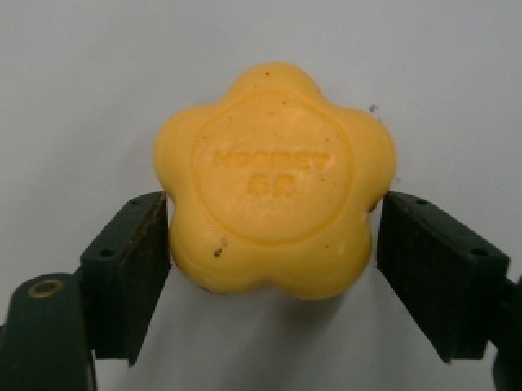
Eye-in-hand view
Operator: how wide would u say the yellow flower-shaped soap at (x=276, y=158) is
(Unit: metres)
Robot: 0.059
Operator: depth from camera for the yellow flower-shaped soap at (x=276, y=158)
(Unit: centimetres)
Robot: 8.6
